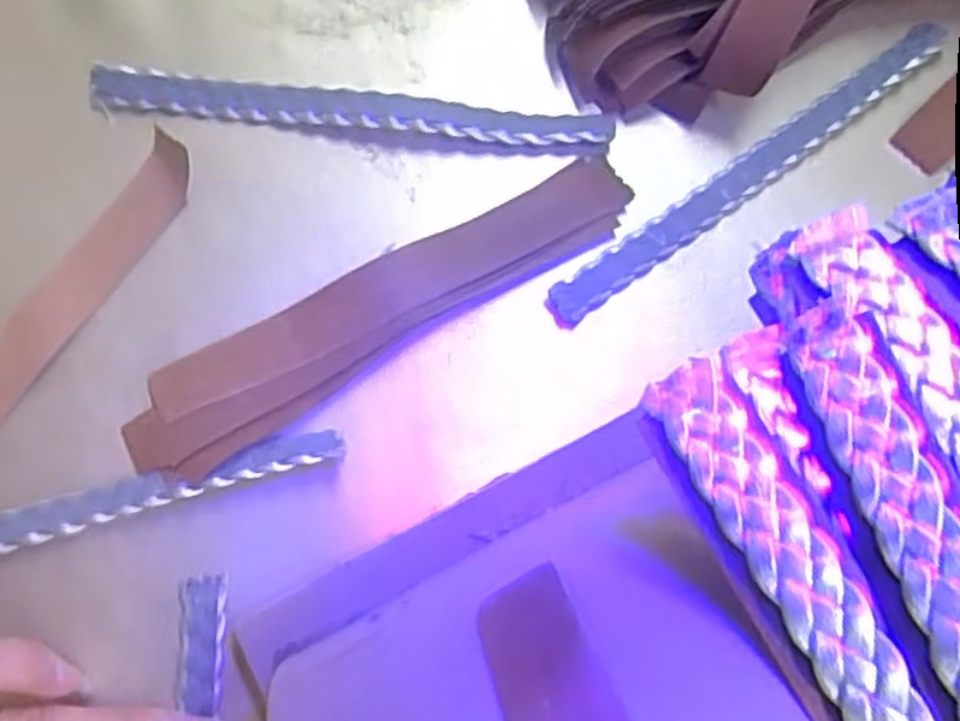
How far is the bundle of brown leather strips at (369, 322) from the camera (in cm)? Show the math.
Edges: (127, 453), (611, 170)
True size ~ 17.7 cm
Size in pixels = sqrt((611 - 127)**2 + (453 - 170)**2) = 561 px
Focal length ~ 880 px
Depth = focal length * true size / size in pixels = 880 * 17.7 / 561 = 27.8 cm
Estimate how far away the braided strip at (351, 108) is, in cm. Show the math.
Edges: (90, 85), (612, 140)
True size ~ 17.5 cm
Size in pixels = sqrt((612 - 90)**2 + (140 - 85)**2) = 525 px
Depth = focal length * true size / size in pixels = 880 * 17.5 / 525 = 29.3 cm
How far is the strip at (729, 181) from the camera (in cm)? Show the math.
Edges: (552, 314), (944, 34)
True size ~ 16.0 cm
Size in pixels = sqrt((944 - 552)**2 + (314 - 34)**2) = 482 px
Depth = focal length * true size / size in pixels = 880 * 16.0 / 482 = 29.2 cm
